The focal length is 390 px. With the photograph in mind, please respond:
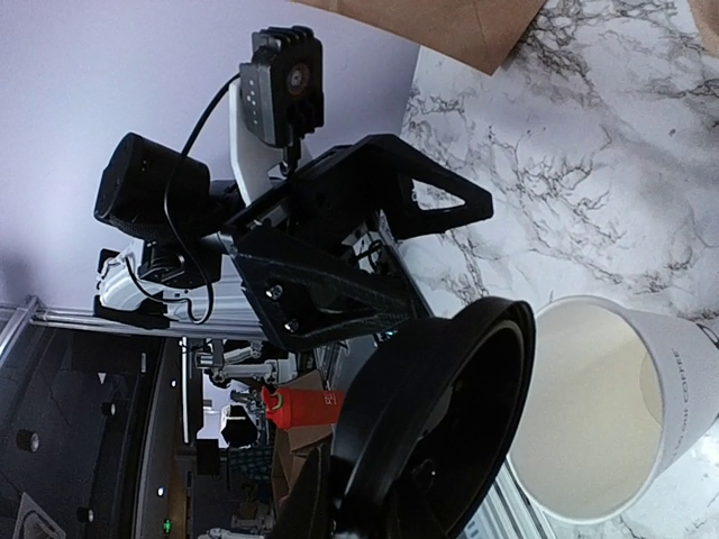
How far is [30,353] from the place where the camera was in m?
2.959

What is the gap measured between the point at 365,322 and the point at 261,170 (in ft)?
0.327

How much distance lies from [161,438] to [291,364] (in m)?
3.887

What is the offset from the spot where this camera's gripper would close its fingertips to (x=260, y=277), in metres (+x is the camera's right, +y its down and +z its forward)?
(-0.040, -0.047, 0.072)

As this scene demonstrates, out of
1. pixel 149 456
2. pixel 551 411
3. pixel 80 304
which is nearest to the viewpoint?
pixel 551 411

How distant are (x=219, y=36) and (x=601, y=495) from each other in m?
0.670

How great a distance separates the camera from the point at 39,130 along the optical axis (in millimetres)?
505

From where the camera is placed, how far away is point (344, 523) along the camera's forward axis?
69 millimetres

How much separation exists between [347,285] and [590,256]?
0.189 metres

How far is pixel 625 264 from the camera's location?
20.5 cm

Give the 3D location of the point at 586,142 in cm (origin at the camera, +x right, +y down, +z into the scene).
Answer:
(17.2, -9.1, 23.7)

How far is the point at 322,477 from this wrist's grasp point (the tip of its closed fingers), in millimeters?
21

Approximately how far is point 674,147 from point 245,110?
24.0cm

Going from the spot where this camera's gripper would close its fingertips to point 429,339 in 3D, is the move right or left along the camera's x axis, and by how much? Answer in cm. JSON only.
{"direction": "right", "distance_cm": 1.7}

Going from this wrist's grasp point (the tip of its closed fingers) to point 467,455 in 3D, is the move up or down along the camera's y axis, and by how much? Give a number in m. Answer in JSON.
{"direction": "down", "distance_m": 0.019}

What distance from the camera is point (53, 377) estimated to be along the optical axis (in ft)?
11.012

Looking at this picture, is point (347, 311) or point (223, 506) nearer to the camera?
point (347, 311)

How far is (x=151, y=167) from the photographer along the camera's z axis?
20.3 cm

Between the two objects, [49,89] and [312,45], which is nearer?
[312,45]

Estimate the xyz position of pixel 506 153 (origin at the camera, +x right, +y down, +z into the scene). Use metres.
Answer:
(0.147, -0.107, 0.335)

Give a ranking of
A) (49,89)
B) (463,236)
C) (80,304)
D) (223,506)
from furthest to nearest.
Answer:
1. (223,506)
2. (80,304)
3. (49,89)
4. (463,236)

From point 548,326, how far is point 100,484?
16.356 ft

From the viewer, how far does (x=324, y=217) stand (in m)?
0.210

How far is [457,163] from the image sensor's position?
1.384ft

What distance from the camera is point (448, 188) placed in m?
0.197

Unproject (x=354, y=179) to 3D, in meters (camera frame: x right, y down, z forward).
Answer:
(0.002, -0.050, 0.219)

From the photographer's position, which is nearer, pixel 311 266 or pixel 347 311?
pixel 311 266
